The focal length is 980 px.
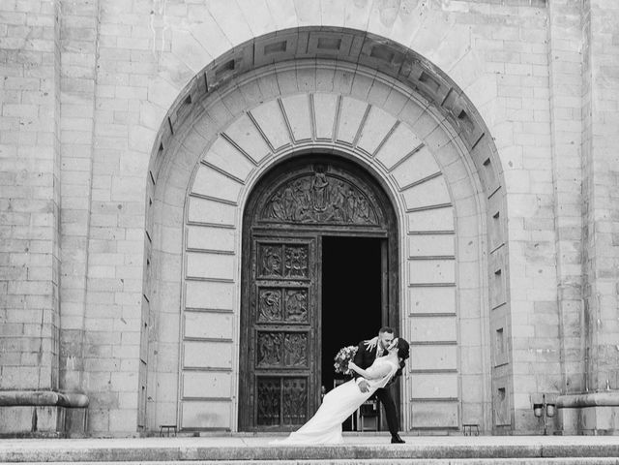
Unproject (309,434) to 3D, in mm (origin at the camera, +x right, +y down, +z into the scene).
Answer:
(-7, 2898, 14094)

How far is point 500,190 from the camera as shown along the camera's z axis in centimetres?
2005

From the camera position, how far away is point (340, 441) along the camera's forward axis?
563 inches

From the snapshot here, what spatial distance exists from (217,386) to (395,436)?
18.6ft

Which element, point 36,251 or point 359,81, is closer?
point 36,251

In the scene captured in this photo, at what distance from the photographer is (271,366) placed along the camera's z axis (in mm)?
20578

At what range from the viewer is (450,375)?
20.2 metres

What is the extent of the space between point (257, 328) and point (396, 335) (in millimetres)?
2984

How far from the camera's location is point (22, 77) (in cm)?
1814

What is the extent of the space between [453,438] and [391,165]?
259 inches

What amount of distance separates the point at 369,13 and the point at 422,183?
148 inches

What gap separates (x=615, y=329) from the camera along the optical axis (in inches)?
737

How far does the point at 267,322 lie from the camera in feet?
68.0

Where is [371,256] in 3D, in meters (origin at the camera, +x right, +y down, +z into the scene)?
(1.77, 0.67, 27.80)

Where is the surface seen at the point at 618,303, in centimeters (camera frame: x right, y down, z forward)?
(594, 137, 1886)

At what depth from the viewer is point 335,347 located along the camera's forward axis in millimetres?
29422

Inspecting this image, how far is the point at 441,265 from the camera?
67.8 feet

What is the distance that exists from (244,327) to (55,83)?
20.5 feet

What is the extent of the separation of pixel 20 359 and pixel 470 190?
9.94 metres

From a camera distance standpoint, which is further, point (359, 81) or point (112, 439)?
point (359, 81)
